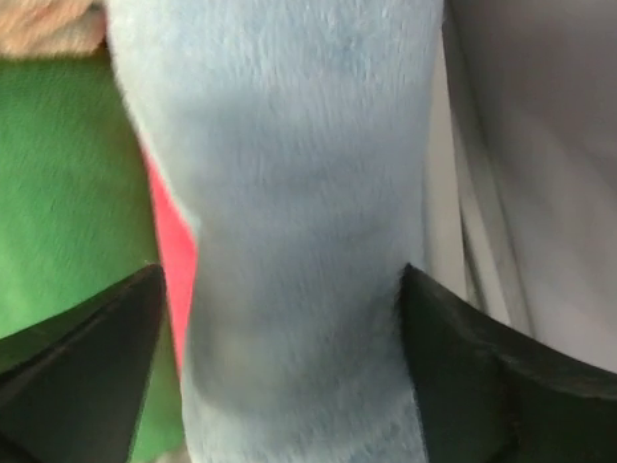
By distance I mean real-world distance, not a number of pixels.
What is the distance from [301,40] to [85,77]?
92mm

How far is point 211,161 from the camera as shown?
0.373ft

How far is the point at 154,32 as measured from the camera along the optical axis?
109 millimetres

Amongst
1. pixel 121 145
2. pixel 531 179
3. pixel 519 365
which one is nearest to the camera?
pixel 519 365

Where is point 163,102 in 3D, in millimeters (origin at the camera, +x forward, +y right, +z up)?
(113, -32, 28)

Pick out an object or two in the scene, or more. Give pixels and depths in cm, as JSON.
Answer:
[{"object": "pale sky blue towel", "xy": [288, 165], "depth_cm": 11.4}]

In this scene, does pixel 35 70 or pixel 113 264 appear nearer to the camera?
pixel 35 70

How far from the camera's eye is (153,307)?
0.461 feet

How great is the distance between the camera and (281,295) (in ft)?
0.399

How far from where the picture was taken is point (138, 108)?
0.385 ft

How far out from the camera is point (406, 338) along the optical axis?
133mm

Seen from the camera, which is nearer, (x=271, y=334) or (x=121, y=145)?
(x=271, y=334)

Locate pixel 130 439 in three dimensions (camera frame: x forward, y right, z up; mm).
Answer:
(124, -42, -49)

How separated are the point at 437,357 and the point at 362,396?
0.086 feet

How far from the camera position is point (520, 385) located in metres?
0.072

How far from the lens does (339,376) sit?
12.9cm

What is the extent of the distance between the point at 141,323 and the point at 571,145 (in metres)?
0.139

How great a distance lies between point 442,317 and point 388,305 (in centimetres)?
2.3
